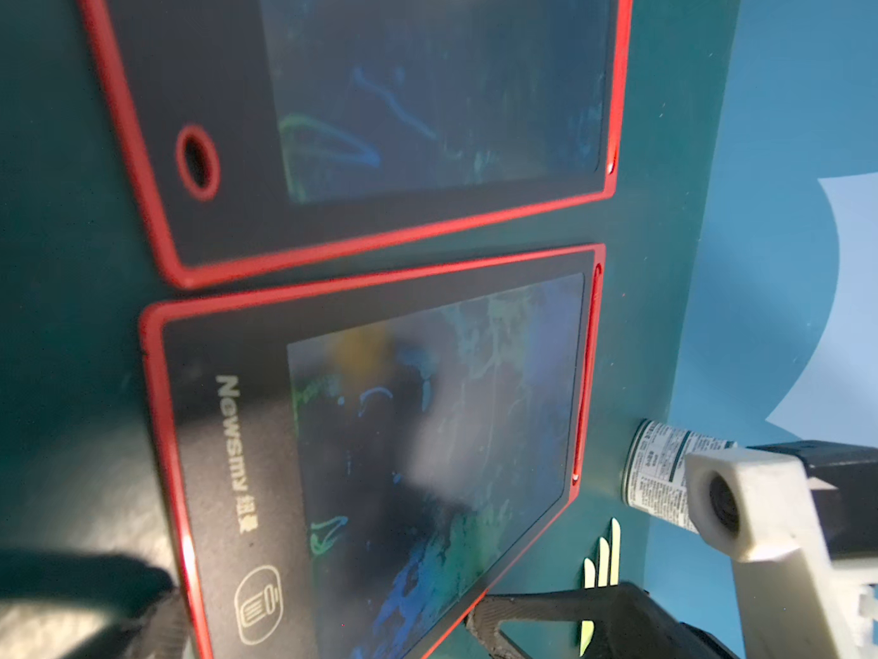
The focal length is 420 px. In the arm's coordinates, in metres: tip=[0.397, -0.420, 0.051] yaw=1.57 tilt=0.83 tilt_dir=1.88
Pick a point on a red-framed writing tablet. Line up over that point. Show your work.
Red-framed writing tablet: at (375, 464)
Spot straight below the gripper: (313, 523)
Error right in the picture: about 0.023 m
Error up in the picture: about 0.008 m
Picture right, in the arm's axes = (cos(yaw), sin(yaw)) = (cos(1.57), sin(1.57)) = (0.001, 1.000)
Picture up, in the arm's axes = (-sin(yaw), cos(yaw)) = (-1.000, 0.001)
Move = error right * picture right + error up * picture up = 0.023 * (0.001, 1.000) + 0.008 * (-1.000, 0.001) = (-0.008, 0.023) m
Target = tip + move = (0.397, -0.420) + (-0.008, 0.023) = (0.389, -0.397) m
Length of the move = sqrt((-0.008)^2 + 0.023^2) = 0.024 m
Lined up already (within 0.02 m)? 0.024 >= 0.02, so no
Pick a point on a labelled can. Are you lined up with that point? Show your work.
Labelled can: at (653, 471)
Spot straight below the gripper: (313, 523)
Error right in the picture: about 0.284 m
Error up in the picture: about -0.091 m (as if seen from straight overhead; perspective puts the point's pixel above the landing spot)
Picture right, in the arm's axes = (cos(yaw), sin(yaw)) = (cos(1.57), sin(1.57)) = (0.001, 1.000)
Picture up, in the arm's axes = (-sin(yaw), cos(yaw)) = (-1.000, 0.001)
Move = error right * picture right + error up * picture up = 0.284 * (0.001, 1.000) + (-0.091) * (-1.000, 0.001) = (0.091, 0.284) m
Target = tip + move = (0.397, -0.420) + (0.091, 0.284) = (0.488, -0.136) m
Length of the move = sqrt(0.091^2 + 0.284^2) = 0.298 m
Lined up (within 0.02 m)? 0.298 >= 0.02, so no
